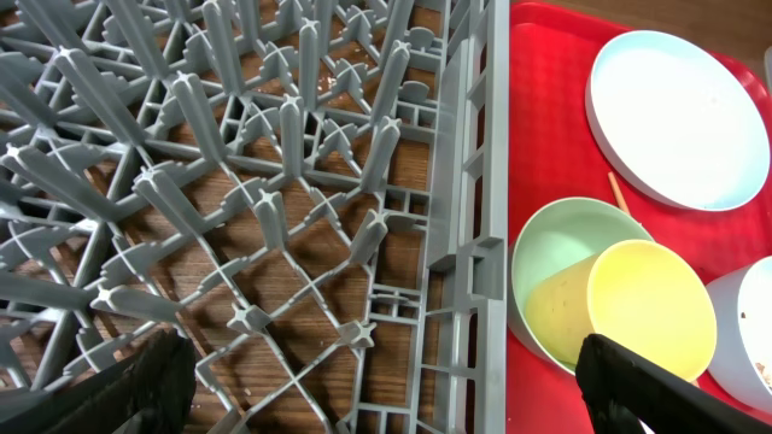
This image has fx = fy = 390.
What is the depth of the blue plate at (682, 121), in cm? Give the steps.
Physical size ≈ 18.4 cm
Opposite edges: (601, 49), (751, 199)
Size in pixels = sqrt((751 - 601)^2 + (199 - 49)^2) = 212 px
Distance from the camera = focal length * physical size / size in pixels = 390 * 18.4 / 212 = 33.8 cm
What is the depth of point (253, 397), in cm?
23.5
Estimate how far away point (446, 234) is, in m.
0.238
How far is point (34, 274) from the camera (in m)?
0.230
